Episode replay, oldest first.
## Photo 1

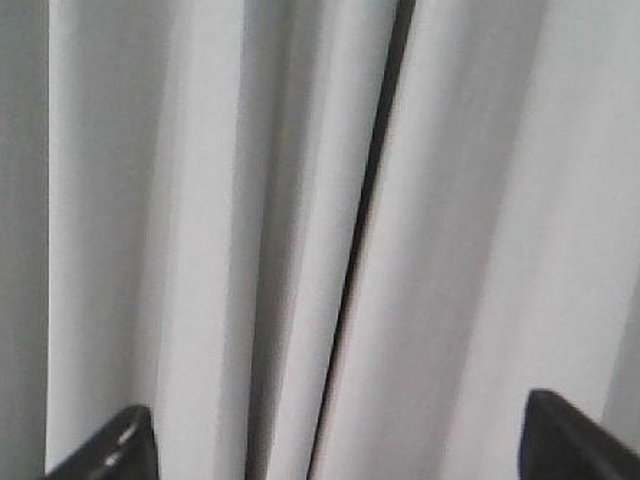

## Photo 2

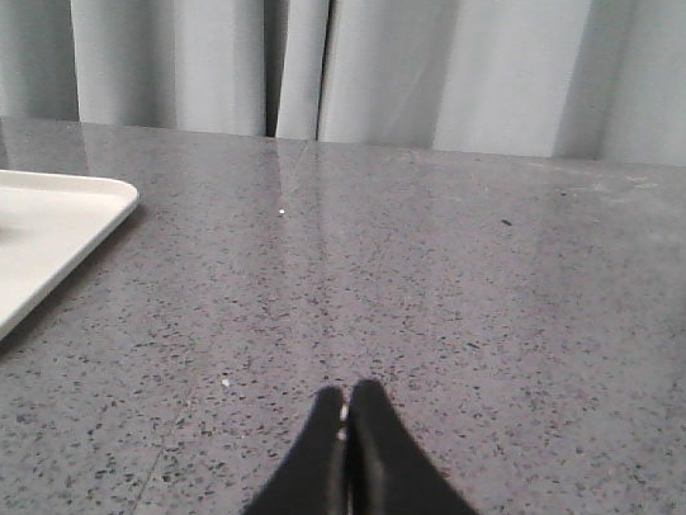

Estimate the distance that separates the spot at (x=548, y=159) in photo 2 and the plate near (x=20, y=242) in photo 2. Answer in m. 0.469m
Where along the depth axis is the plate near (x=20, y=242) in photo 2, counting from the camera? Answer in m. 0.365m
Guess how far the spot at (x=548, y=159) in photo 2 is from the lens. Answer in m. 0.614m
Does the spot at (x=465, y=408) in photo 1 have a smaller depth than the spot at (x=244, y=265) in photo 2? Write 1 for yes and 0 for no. 0
